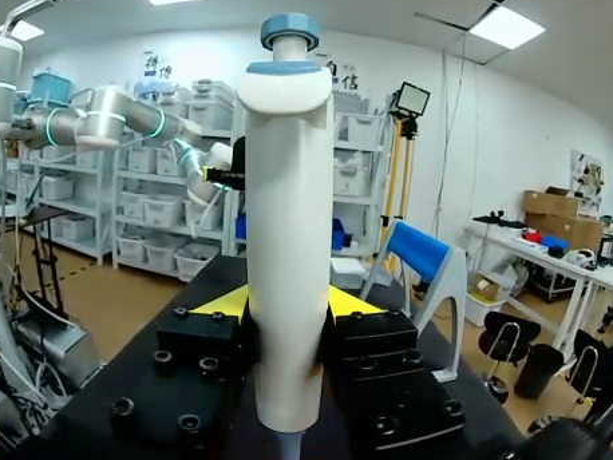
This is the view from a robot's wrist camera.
**Question:** camera distance: point column 102, row 268 less than point column 483, row 129?
**Answer:** Yep

**Question:** From point column 462, row 165, how far is point column 102, row 268?
**Answer:** 3.84 metres

**Question:** What's the depth of point column 438, row 199 in this frame?
**Answer:** 2.71 metres

**Question:** Checking: how far is point column 150, row 222 from my camera right now?
**Answer:** 2.11 metres

